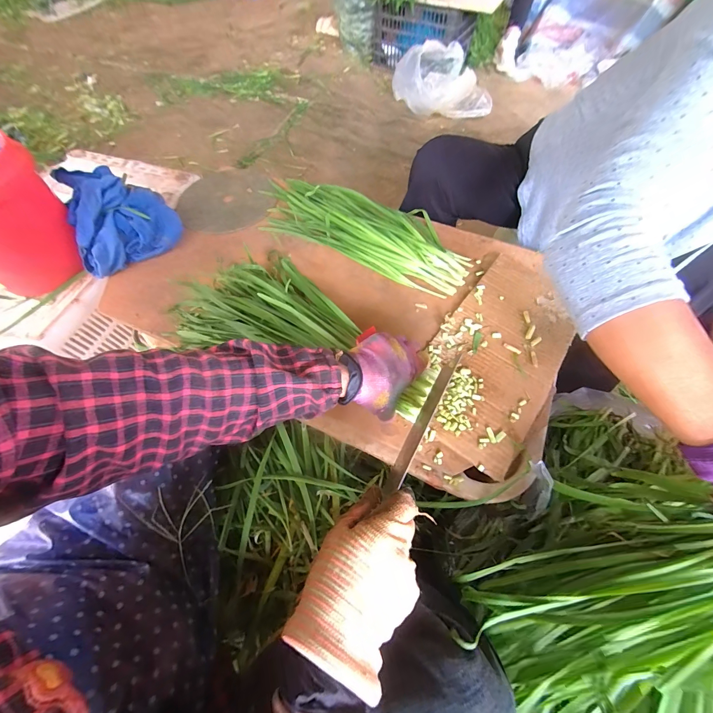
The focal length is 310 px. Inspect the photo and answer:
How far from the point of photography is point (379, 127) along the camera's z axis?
1549mm

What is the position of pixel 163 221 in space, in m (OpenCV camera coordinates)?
(-0.376, -0.263, 0.605)

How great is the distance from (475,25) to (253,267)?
8.031 ft

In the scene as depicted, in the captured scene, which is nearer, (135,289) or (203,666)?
(203,666)

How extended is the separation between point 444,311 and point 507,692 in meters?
0.437

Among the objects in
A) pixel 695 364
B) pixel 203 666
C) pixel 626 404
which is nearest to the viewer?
pixel 695 364

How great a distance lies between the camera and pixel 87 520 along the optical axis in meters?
0.342

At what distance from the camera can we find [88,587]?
0.973 feet

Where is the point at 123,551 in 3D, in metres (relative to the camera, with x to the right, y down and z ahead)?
(-0.254, 0.212, 0.338)

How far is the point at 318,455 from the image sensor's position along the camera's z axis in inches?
18.63

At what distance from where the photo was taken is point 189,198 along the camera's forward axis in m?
0.692

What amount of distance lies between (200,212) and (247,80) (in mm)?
1880

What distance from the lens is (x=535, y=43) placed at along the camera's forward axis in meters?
1.833

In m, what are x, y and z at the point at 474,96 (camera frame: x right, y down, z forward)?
(0.605, -1.326, 1.589)

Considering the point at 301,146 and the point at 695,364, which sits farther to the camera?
the point at 301,146

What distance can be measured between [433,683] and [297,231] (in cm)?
64.4

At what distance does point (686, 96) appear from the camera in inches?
10.31

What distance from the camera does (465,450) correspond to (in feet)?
1.311

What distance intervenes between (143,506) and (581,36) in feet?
9.383

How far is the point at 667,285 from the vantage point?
0.238 metres

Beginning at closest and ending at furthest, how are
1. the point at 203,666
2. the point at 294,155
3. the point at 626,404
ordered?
1. the point at 203,666
2. the point at 626,404
3. the point at 294,155

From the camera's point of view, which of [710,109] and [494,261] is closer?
[710,109]

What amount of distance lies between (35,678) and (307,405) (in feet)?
0.766
